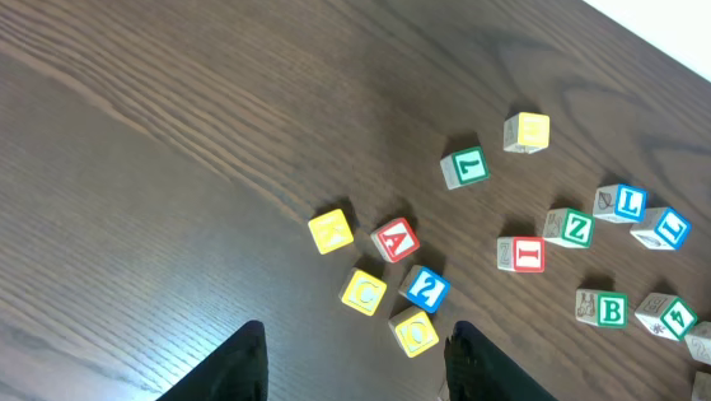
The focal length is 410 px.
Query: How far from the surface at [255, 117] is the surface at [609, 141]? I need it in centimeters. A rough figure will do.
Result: 36
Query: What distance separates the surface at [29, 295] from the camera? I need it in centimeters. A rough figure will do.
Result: 34
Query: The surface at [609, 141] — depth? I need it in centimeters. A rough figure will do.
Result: 42
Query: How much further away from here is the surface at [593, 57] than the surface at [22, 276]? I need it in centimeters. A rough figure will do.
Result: 9
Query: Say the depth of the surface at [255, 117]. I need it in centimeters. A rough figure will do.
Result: 38
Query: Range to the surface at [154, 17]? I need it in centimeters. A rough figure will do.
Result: 38
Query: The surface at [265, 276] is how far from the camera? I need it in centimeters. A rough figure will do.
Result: 37
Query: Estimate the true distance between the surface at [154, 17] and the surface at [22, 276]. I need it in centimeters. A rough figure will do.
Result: 25
